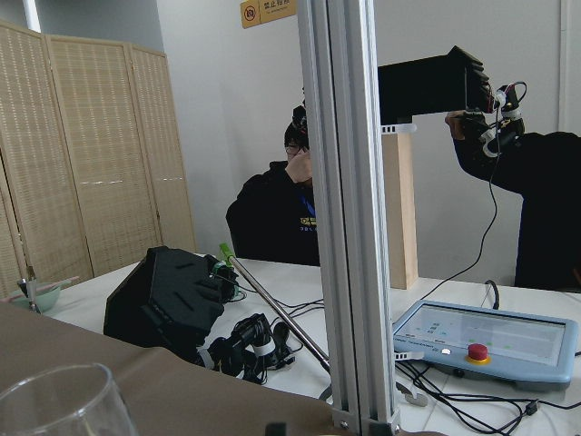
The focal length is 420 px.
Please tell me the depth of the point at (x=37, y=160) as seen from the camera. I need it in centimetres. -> About 173.4 cm.
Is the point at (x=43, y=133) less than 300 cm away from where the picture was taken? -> Yes.
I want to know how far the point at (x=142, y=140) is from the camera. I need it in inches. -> About 88.3 in.
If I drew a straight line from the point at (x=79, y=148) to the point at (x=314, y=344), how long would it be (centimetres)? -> About 168.7 cm.
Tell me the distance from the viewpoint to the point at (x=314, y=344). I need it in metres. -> About 0.773 m.
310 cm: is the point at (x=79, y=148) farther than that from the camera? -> No.
